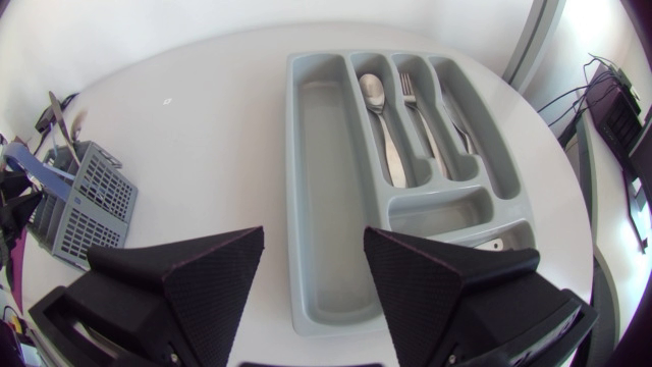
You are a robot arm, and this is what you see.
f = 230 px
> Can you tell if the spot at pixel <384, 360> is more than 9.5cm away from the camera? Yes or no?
yes
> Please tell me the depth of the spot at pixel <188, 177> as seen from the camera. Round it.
28cm
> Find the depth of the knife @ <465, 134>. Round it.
29cm
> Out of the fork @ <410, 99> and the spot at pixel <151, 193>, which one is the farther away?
the fork @ <410, 99>
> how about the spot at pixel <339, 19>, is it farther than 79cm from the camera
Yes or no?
no
